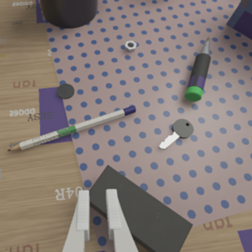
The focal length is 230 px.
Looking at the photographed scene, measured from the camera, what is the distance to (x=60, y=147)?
23.2cm

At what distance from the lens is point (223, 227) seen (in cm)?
22.4

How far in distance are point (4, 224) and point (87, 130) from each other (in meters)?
0.12

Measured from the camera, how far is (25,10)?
0.999 ft

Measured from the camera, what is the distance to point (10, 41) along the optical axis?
0.28 metres

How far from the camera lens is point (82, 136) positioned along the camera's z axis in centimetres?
24.0

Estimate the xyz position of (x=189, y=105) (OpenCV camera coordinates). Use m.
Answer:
(0.070, -0.024, 0.273)

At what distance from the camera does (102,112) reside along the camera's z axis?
0.25m

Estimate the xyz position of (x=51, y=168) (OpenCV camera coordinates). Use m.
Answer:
(-0.074, 0.042, 0.223)

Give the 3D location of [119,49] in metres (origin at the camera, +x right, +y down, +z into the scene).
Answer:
(-0.009, -0.097, 0.294)

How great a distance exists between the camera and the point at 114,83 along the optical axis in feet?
0.90

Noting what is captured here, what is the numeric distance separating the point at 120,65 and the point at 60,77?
0.243 ft

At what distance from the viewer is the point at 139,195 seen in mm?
189

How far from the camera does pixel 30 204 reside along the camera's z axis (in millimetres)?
206

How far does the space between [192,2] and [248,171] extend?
245mm

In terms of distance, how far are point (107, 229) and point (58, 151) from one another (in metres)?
0.09
